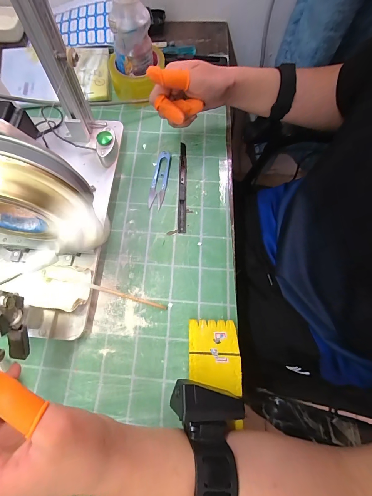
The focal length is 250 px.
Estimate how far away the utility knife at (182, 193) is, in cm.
39.0
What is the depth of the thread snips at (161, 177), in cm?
39.6
